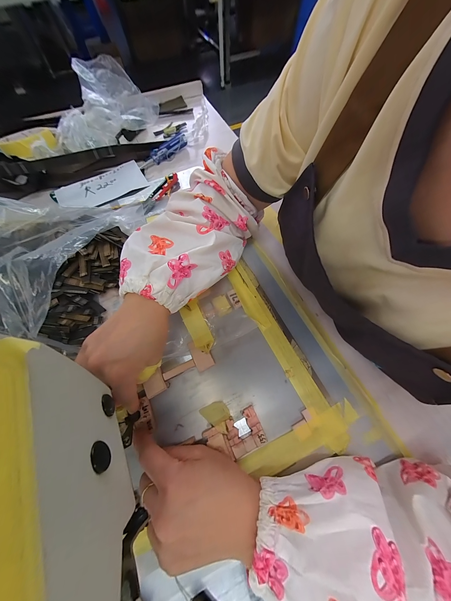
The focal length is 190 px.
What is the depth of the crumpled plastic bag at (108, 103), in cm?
37.5
